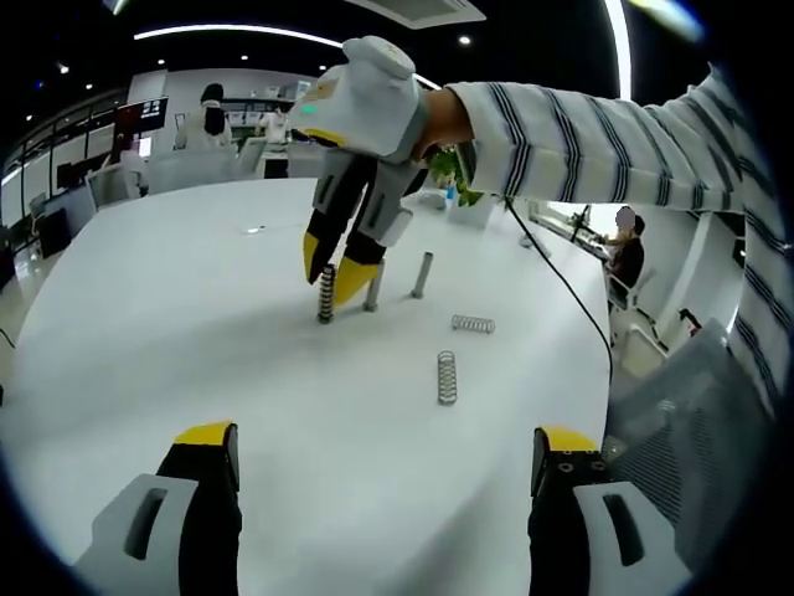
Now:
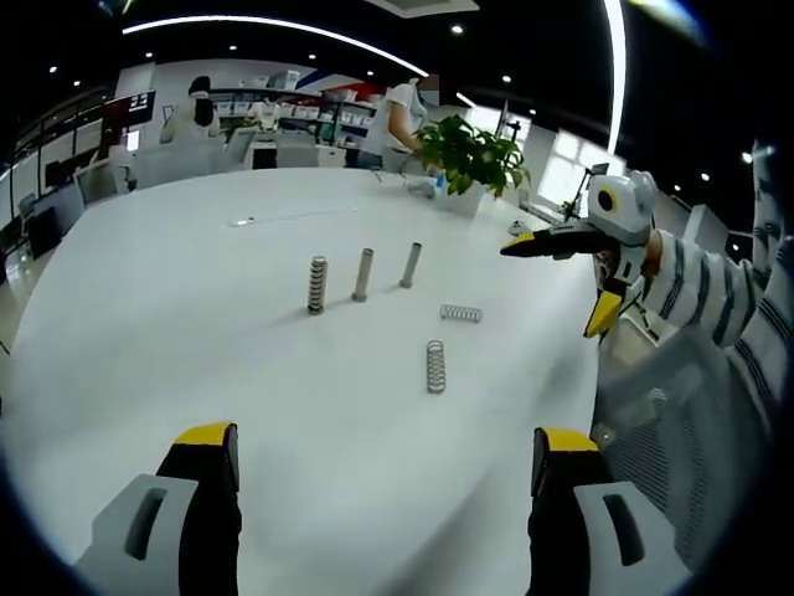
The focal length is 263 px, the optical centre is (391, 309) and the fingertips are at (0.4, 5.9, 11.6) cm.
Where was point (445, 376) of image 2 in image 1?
[457, 387]
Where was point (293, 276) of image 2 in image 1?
[302, 285]
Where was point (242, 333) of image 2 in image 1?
[249, 339]
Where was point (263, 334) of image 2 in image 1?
[271, 341]
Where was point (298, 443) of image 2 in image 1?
[304, 451]
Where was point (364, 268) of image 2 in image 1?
[375, 278]
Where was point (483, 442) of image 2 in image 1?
[492, 454]
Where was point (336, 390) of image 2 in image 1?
[345, 400]
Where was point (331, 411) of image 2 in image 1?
[339, 421]
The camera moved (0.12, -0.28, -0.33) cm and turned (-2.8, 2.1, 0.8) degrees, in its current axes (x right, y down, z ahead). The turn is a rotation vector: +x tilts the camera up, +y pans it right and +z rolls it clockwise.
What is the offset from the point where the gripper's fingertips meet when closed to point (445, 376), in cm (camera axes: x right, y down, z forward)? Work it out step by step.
In image 1: (457, 387)
Lens distortion: small
With the camera's turn undone = (457, 387) rotated by (2.8, -2.1, -0.8) degrees = (447, 372)
Parallax in y = 372 − 376 = -4 px, too small to triangulate
Estimated depth ≈ 22.5 cm
Right of the camera ≈ 4.8 cm
Down from the camera ≈ 6.0 cm
Offset = (right, down, depth) − fingertips = (4.8, 6.0, 22.5) − (0.4, 5.9, 11.6) = (4.4, 0.1, 10.9) cm
Would the fingertips close on that exact spot? no
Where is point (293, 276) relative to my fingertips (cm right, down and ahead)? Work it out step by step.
In image 1: (302, 285)
Lens distortion: small
With the camera's turn undone = (302, 285) rotated by (2.8, -2.1, -0.8) degrees = (290, 273)
Parallax in x = 290 − 293 = -3 px, too small to triangulate
Estimated depth ≈ 29.7 cm
Right of the camera ≈ -11.7 cm
Down from the camera ≈ -3.9 cm
Offset = (right, down, depth) − fingertips = (-11.7, -3.9, 29.7) − (0.4, 5.9, 11.6) = (-12.1, -9.8, 18.1) cm
Would the fingertips close on that exact spot? no
